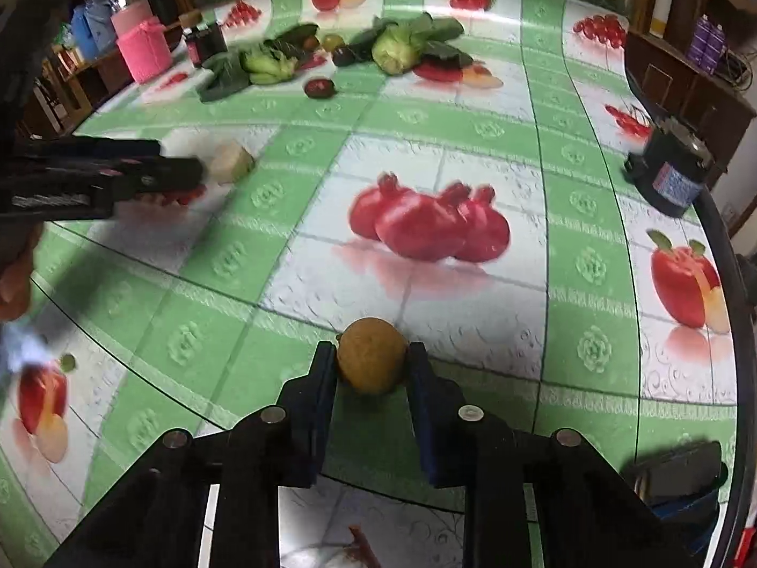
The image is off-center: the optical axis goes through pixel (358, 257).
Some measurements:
Compute the position of the beige chunk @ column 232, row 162 relative to the camera in inches. Axis convention: x right, y down, z forward.
(-3.5, -2.7, 7.7)

